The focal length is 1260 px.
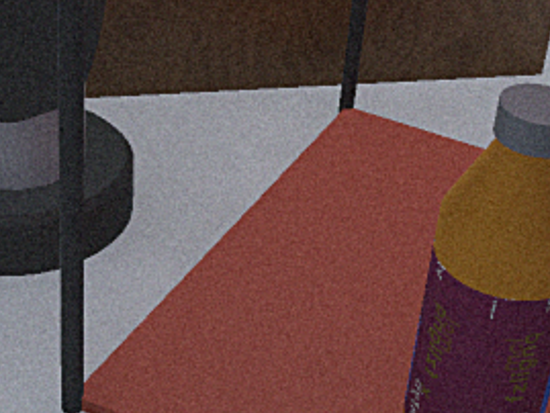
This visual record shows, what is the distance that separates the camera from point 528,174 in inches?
17.11

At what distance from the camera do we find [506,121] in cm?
43.1

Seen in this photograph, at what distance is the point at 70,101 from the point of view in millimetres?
449

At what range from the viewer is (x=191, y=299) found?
58.9 centimetres

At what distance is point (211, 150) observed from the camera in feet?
2.335

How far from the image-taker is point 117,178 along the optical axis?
0.617 metres

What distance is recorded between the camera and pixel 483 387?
1.548 ft

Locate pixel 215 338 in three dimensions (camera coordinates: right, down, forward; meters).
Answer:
(-0.026, 0.059, 0.567)

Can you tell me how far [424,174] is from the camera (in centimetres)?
69.5

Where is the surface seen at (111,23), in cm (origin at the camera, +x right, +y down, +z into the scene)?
(-9.2, -10.4, 72.5)
